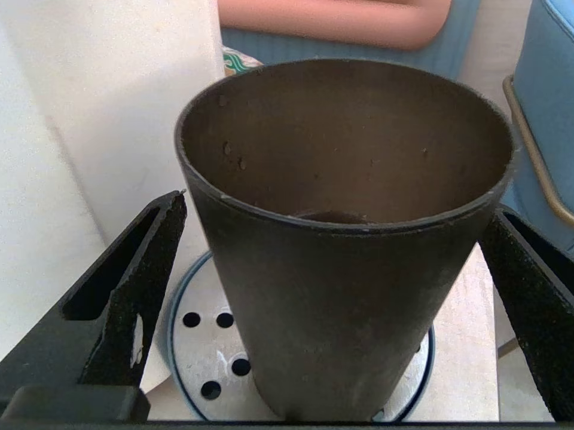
Q1. Quick one: depth of the spot at x=262, y=171? (Unit: centimetres)
A1. I'd estimate 17.8 cm.

Q2. What's the depth to the black cup at x=342, y=286? (Unit: centimetres)
A2. It's about 8.9 cm away.

Q3. Can you estimate how far the black cup at x=342, y=286 is from the spot at x=262, y=171? (Unit: centimetres)
A3. About 9.9 cm.

Q4. dist the spot at x=470, y=413 to the spot at x=500, y=21? (Unit: centimetres)
A4. roughly 96.5 cm

Q5. Measure how far the spot at x=373, y=108 and the spot at x=539, y=220 are from each other. (Unit: centimetres)
A5. The distance is about 62.5 cm.

